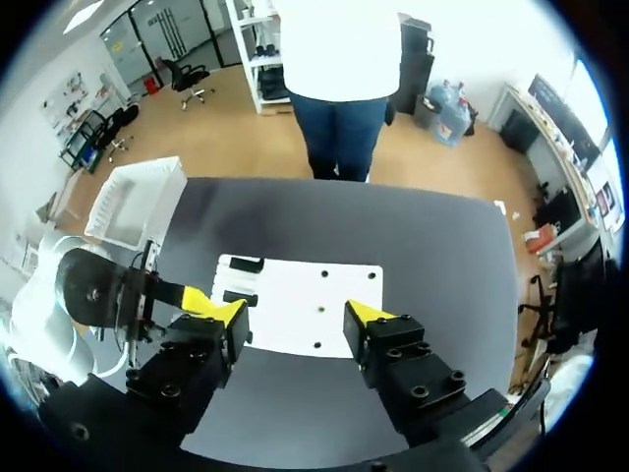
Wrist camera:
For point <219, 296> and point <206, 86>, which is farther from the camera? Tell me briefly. From the camera's viewpoint, the farther of point <219, 296> and point <206, 86> is point <206, 86>.
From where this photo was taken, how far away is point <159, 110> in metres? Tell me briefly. Point <159, 110> has a depth from the camera of 2.34 metres.
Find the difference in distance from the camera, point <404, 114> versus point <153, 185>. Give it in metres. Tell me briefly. Behind point <153, 185>, at a greater camera distance, sits point <404, 114>, by 1.17 metres.
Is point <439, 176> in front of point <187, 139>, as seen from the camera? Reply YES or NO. YES
